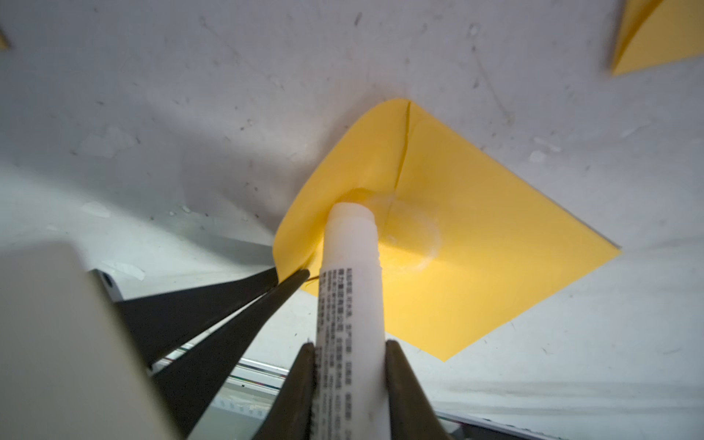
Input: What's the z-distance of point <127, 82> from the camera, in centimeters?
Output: It's about 9.6 cm away.
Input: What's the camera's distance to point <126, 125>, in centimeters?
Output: It's about 10.6 cm away.
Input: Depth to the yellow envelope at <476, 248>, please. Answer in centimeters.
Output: Approximately 11.5 cm.
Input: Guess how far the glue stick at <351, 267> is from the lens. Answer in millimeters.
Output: It's about 91 mm away.
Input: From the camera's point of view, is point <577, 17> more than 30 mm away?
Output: yes
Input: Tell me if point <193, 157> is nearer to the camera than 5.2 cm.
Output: no
